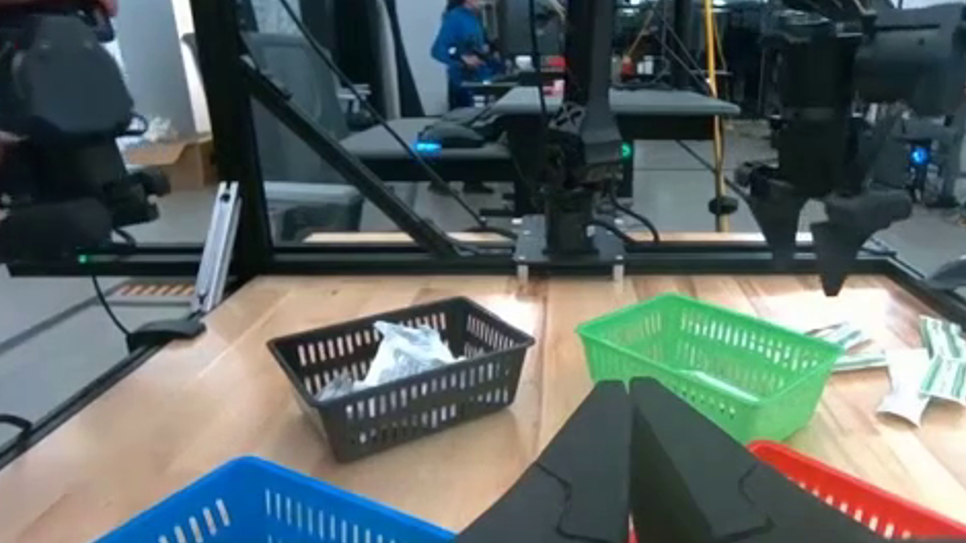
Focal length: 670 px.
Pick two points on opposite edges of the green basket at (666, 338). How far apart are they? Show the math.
Real size: about 16.6 cm
Opposite edges: (584, 324), (816, 403)
Apparent size = sqrt((816 - 584)^2 + (403 - 324)^2) = 245 px
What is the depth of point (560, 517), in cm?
6.2
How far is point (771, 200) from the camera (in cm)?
58.3
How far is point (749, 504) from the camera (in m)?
0.07
